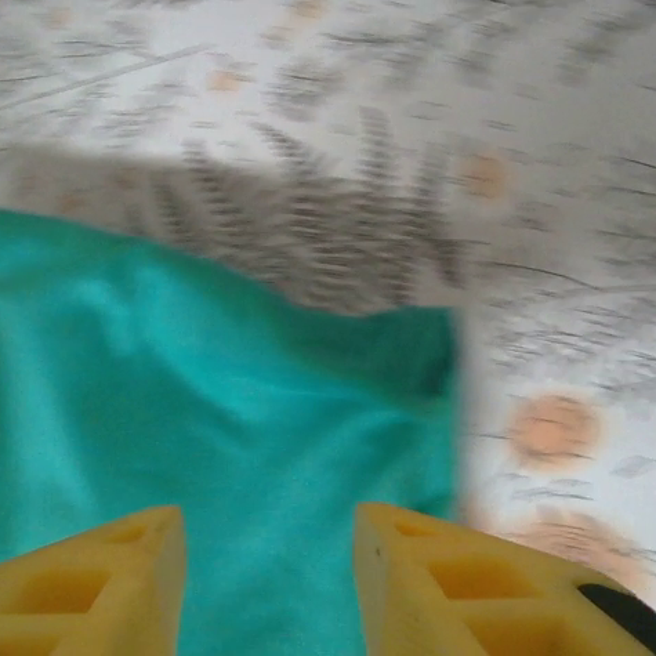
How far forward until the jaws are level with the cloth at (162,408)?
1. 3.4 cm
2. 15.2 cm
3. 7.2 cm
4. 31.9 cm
3.
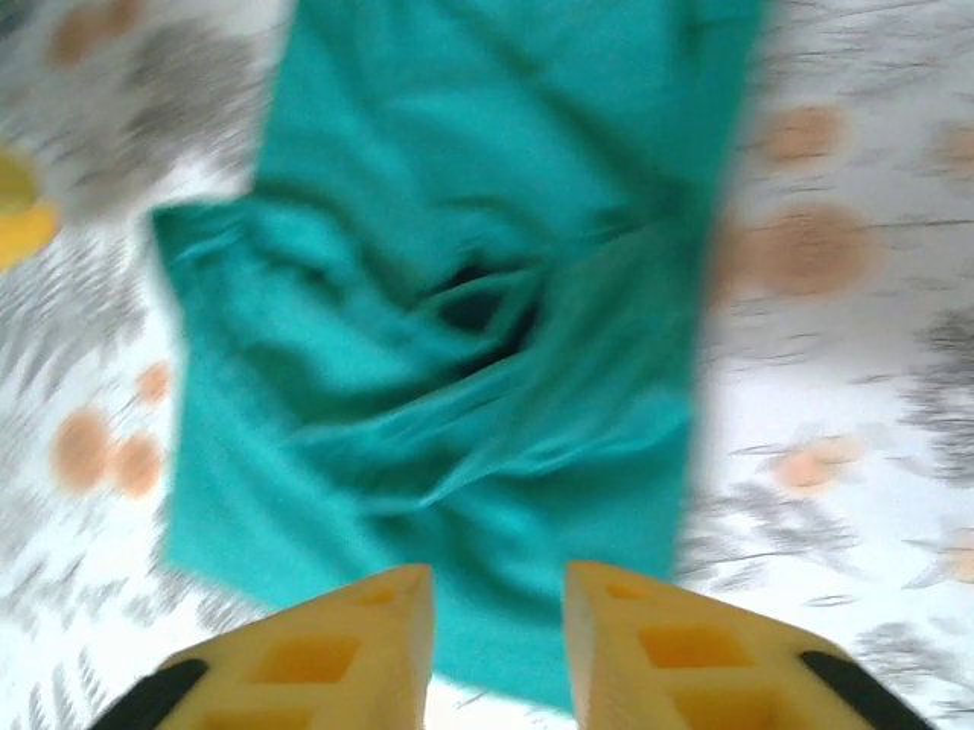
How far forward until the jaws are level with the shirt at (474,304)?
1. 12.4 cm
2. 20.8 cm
1.
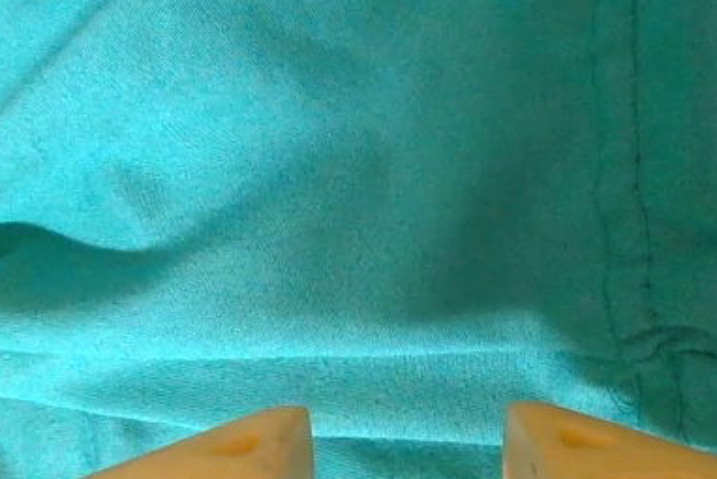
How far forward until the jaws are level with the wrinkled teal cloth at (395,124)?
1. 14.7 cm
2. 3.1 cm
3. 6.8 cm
2.
